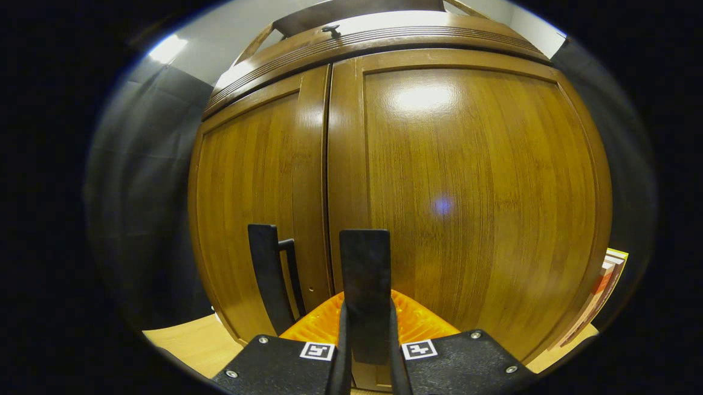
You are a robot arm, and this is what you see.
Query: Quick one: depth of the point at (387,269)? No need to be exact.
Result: 11cm
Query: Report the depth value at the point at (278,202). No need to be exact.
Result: 19cm
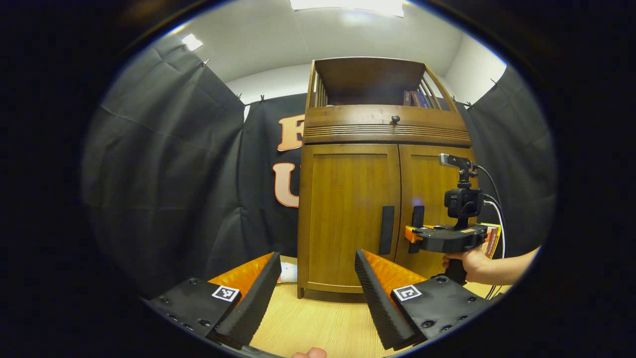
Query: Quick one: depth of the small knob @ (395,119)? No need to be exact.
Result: 39cm
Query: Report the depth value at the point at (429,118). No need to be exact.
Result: 38cm
